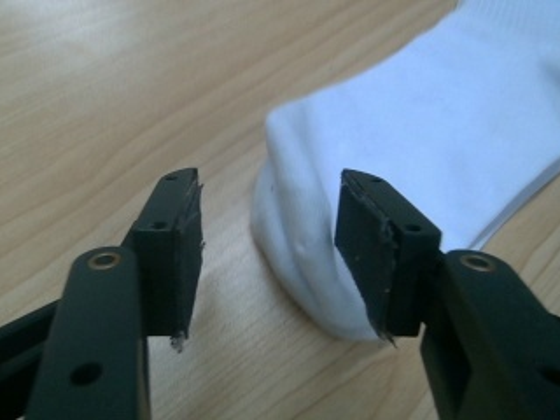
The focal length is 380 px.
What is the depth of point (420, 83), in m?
0.168
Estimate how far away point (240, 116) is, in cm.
16.9
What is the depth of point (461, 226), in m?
0.139
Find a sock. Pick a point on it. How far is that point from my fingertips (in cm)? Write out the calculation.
Where the fingertips would meet: pixel (279, 216), depth ≈ 11.2 cm
Sock: pixel (469, 116), depth ≈ 16.0 cm
Ahead = object depth - fingertip depth = 16.0 - 11.2 = 4.8 cm
Right of the fingertips ≈ 8.5 cm
Down from the fingertips ≈ -4.2 cm
Straight-line distance = √(ahead² + right² + down²) = √(4.8² + 8.5² + (-4.2)²) = 10.6 cm
